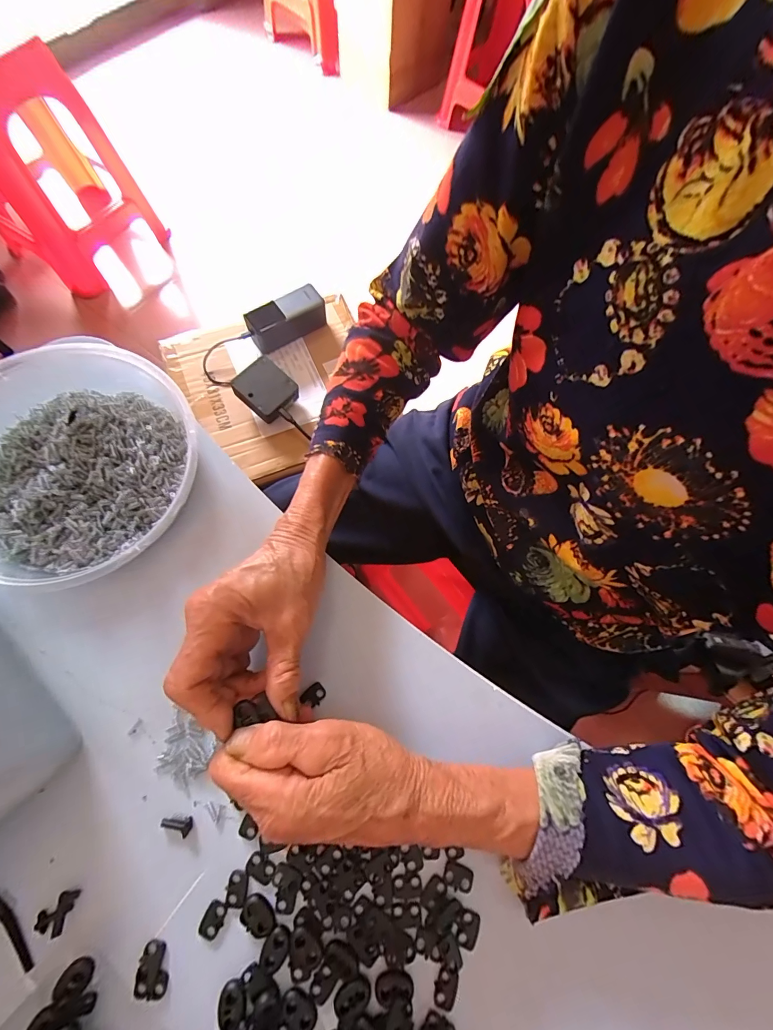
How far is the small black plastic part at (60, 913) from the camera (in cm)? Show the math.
Opposite edges: (75, 888), (50, 939)
Physical size ≈ 3.4 cm
Size in pixels = √((75 - 50)² + (939 - 888)²) = 57 px
Focal length ≈ 380 px
Distance from the camera = focal length · physical size / size in pixels = 380 · 3.4 / 57 = 22.7 cm
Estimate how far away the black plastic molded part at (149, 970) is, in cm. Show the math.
Opposite edges: (157, 938), (148, 1002)
Physical size ≈ 3.8 cm
Size in pixels = √((157 - 148)² + (1002 - 938)²) = 65 px
Distance from the camera = focal length · physical size / size in pixels = 380 · 3.8 / 65 = 22.2 cm
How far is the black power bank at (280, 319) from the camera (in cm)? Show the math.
Opposite edges: (251, 336), (324, 300)
Physical size ≈ 14.0 cm
Size in pixels = √((324 - 251)² + (336 - 300)²) = 81 px
Distance from the camera = focal length · physical size / size in pixels = 380 · 14.0 / 81 = 65.7 cm
